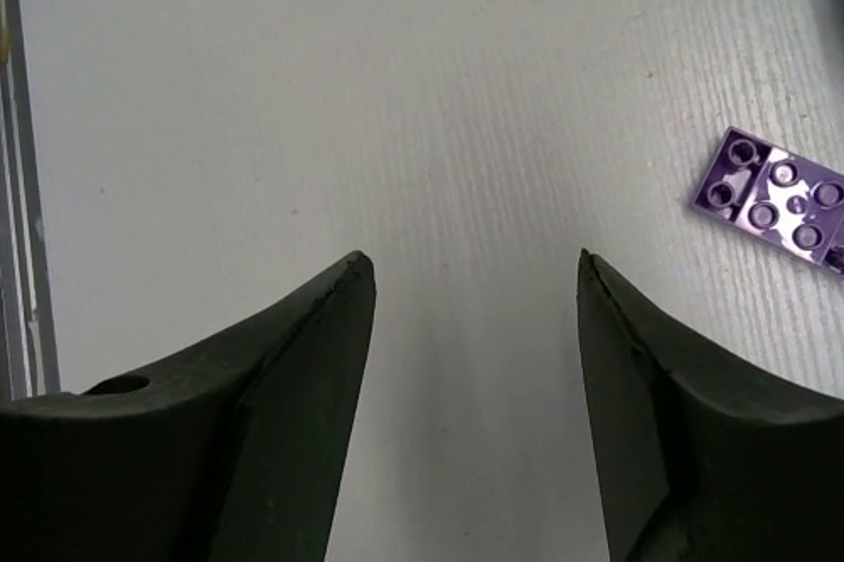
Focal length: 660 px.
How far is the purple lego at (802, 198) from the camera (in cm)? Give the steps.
Physical span ≈ 3.0 cm
Opposite edges: (780, 246), (818, 165)
Span in the image = √((818 − 780)² + (246 − 165)²) = 89 px
Distance = focal length × physical span ÷ span in the image = 660 × 3.0 ÷ 89 = 22.2 cm
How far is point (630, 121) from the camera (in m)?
0.256
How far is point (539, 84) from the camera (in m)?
0.265
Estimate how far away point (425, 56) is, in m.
0.278
